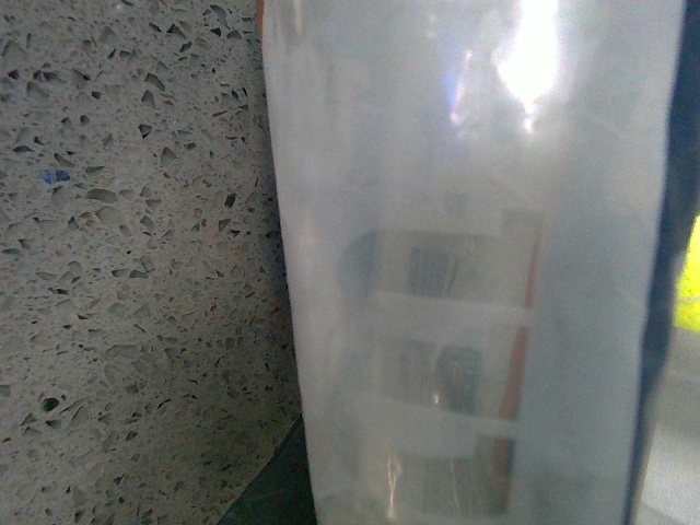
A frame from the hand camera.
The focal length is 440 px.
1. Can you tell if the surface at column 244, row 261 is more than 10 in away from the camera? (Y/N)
N
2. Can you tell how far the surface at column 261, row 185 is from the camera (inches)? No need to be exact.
Roughly 4 in
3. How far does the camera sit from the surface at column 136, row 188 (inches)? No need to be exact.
Roughly 3 in
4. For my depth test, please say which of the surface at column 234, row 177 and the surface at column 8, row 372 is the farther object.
The surface at column 234, row 177
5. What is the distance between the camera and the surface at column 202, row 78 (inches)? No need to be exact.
Roughly 4 in
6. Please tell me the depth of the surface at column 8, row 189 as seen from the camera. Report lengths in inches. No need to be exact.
Roughly 3 in
